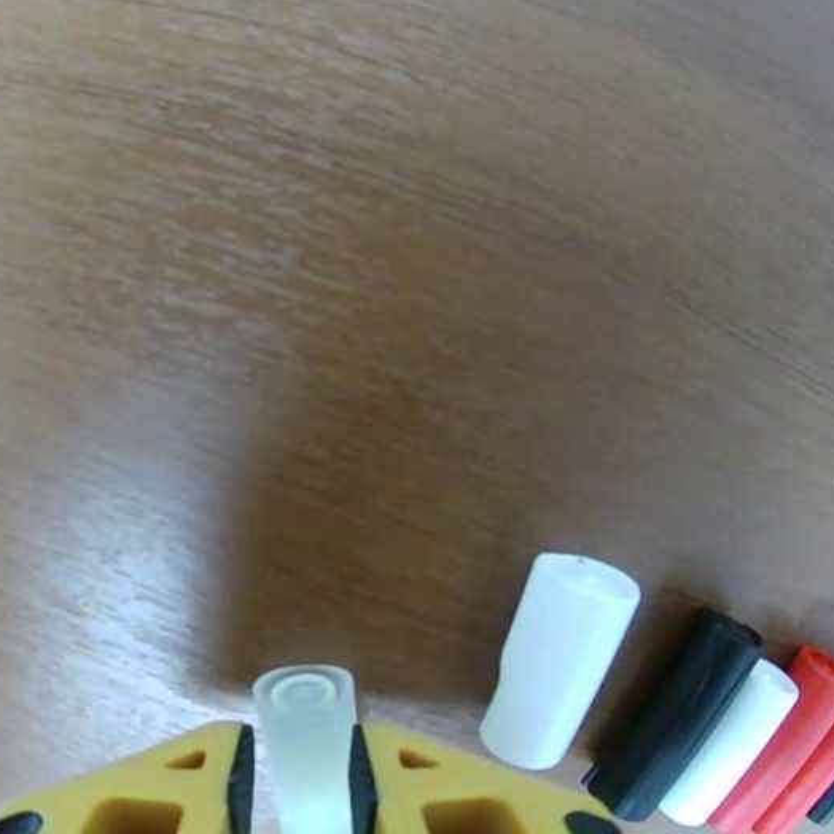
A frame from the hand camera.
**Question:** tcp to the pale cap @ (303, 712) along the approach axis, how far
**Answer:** About 0.5 centimeters.

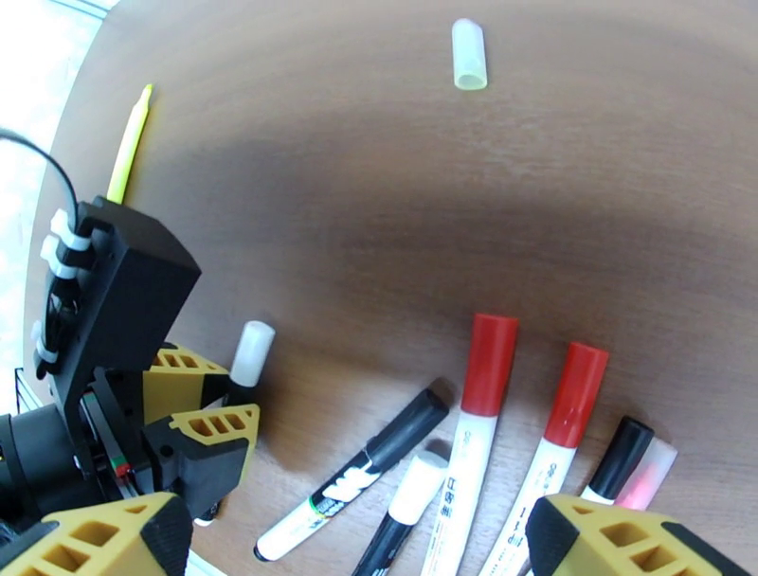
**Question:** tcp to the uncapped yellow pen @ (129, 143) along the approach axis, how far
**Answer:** About 25.4 centimeters.

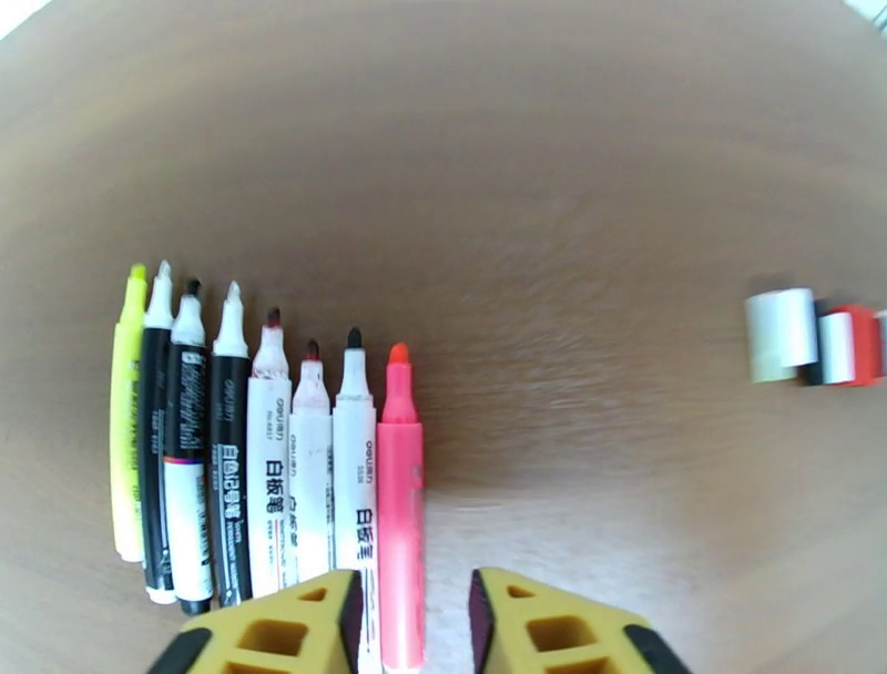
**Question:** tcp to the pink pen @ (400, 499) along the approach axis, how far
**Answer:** About 5.1 centimeters.

